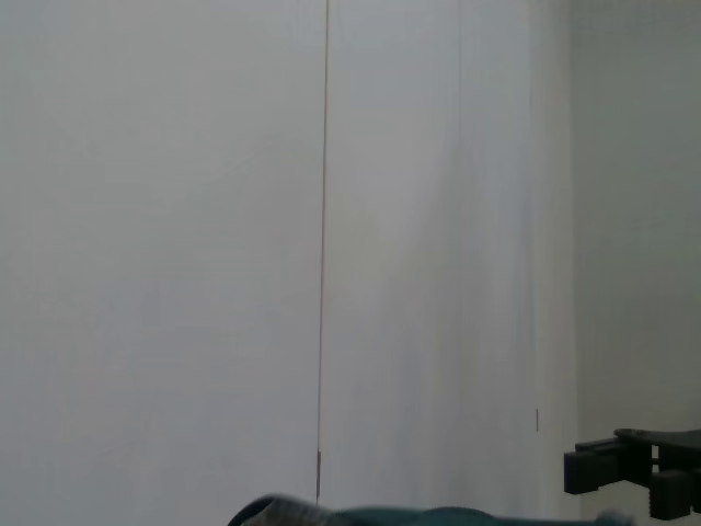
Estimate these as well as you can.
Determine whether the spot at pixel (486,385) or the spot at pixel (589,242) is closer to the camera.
The spot at pixel (486,385)
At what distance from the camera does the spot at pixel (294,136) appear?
634mm
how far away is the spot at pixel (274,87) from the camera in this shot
613mm
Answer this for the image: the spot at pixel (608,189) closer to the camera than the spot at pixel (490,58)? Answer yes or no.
No
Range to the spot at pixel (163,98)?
496mm
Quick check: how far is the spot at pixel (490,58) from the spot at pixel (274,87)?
640mm
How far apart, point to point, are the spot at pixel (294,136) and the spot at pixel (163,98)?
162mm
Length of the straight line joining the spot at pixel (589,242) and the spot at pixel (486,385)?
717mm
